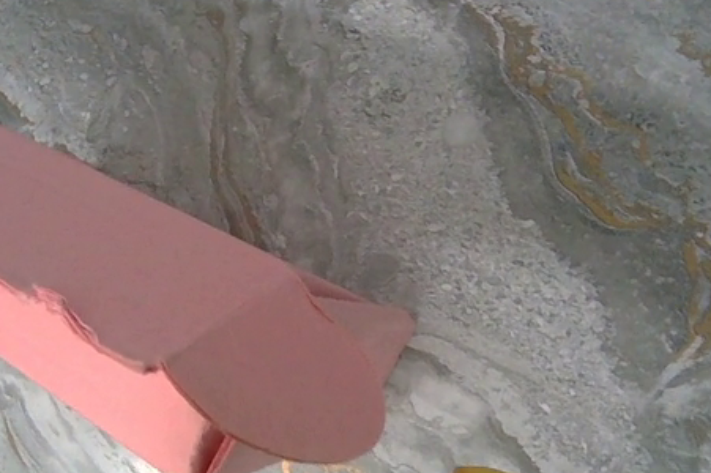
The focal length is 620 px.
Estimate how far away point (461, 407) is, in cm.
20.0
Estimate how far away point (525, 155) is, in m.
0.201
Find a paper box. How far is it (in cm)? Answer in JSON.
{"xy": [71, 283], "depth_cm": 10.1}
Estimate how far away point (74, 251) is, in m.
0.109
